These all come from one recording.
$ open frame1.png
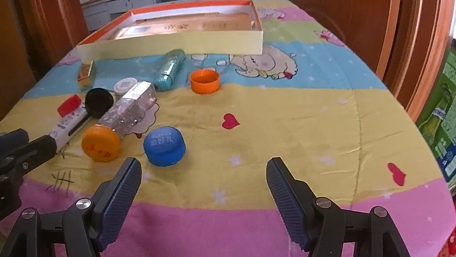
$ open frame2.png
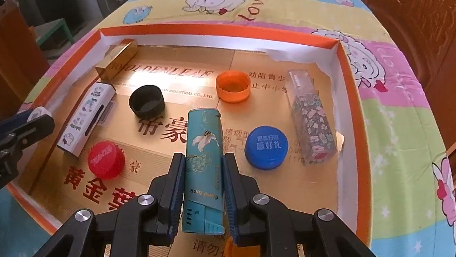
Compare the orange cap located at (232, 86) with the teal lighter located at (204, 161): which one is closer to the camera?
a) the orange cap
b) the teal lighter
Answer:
b
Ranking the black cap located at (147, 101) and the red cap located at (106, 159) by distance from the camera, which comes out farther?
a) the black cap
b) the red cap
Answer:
a
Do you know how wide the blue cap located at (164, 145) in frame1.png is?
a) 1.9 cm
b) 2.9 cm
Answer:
b
